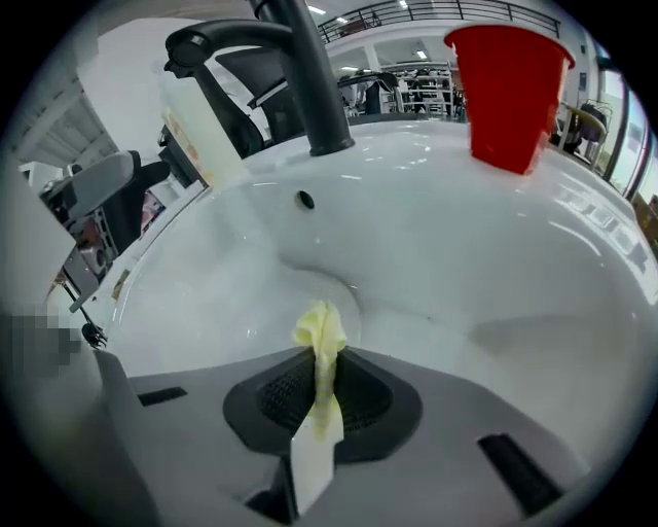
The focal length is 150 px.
Give an estimate of the distance between the spot at pixel [222, 151] and the spot at pixel [288, 180].
a) 0.48m
b) 0.22m
b)
How far off is the spot at pixel [303, 227] from whoever took this picture?
a) 0.15m
b) 0.09m
a)
Determine whether the spot at pixel [276, 205] is positioned farther from the camera than the spot at pixel [256, 270].
a) No
b) Yes
a)
Which of these two is further from the camera: the spot at pixel [222, 151], the spot at pixel [288, 180]?
a) the spot at pixel [288, 180]
b) the spot at pixel [222, 151]
b)
Under 0.092m from the camera, the spot at pixel [359, 247]?
a) Yes
b) No
b)
What is the depth value of the spot at pixel [421, 163]?
a) 0.08m
b) 0.15m
c) 0.29m
d) 0.58m
a)
